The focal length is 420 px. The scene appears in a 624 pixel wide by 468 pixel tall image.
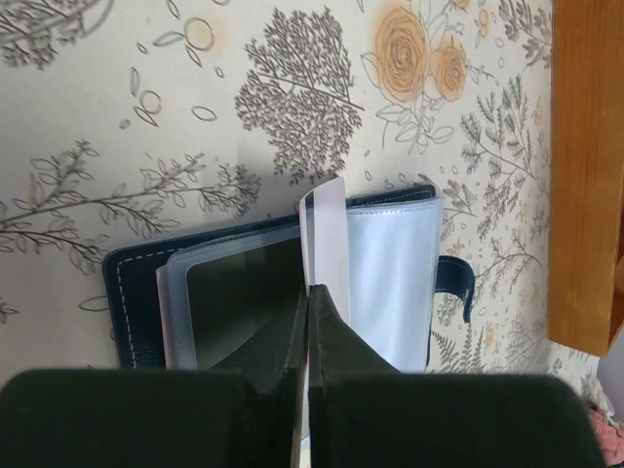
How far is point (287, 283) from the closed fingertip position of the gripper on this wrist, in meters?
0.01

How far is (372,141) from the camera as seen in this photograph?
18.3 cm

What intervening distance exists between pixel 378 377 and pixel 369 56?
0.16 m

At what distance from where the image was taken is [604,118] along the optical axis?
284mm

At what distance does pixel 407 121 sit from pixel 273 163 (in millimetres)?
79

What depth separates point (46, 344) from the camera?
0.11 meters

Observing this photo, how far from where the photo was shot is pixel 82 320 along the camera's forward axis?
11.5 cm

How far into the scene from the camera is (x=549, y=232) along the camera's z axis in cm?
34.7

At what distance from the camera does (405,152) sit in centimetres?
19.9

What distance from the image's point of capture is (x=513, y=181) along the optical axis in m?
0.28

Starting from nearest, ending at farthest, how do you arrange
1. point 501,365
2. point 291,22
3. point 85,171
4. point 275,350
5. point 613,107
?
point 275,350 < point 85,171 < point 291,22 < point 613,107 < point 501,365

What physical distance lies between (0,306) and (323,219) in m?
0.10

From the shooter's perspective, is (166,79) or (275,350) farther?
(166,79)

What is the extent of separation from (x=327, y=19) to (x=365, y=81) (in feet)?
0.10

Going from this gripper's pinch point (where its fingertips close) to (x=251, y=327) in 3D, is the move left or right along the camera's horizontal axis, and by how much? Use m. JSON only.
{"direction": "left", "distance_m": 0.020}

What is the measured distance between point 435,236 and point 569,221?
0.19m

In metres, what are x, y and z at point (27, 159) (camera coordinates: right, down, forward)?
(-0.069, -0.018, 0.101)

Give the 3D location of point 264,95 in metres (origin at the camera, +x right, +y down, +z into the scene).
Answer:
(-0.016, -0.047, 0.142)

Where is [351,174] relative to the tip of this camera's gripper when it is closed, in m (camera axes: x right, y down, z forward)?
(0.018, -0.046, 0.028)

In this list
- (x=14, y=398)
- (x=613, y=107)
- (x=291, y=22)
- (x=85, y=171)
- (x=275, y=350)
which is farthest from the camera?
(x=613, y=107)

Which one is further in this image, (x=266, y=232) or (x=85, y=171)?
(x=266, y=232)

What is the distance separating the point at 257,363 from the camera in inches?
3.10

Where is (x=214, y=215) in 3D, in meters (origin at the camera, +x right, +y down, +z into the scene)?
(-0.032, -0.006, 0.138)

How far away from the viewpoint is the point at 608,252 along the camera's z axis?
1.042 feet

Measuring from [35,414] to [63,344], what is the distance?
0.10 meters

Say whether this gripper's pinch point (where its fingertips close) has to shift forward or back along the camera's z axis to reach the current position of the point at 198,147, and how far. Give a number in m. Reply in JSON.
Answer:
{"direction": "back", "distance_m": 0.019}

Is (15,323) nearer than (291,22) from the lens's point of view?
Yes
